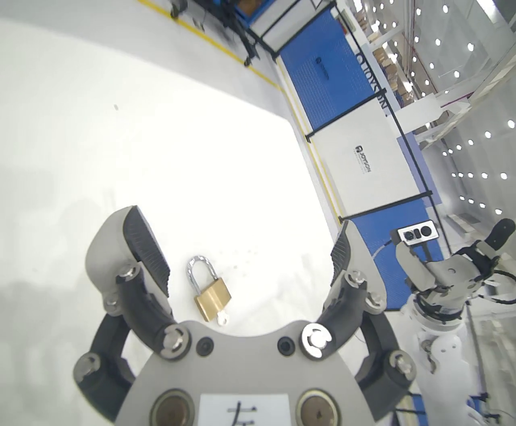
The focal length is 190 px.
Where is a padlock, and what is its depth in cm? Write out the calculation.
Pixel: (210, 301)
Opposite edges: (194, 298), (224, 283)
Span in pixels = √((224 − 194)² + (298 − 283)²) = 34 px
True span ≈ 4.4 cm
Distance from the camera = focal length × true span / span in pixels = 190 × 4.4 / 34 = 24.6 cm
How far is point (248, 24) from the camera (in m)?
2.27
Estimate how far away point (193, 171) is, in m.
0.28
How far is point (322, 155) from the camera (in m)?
2.69
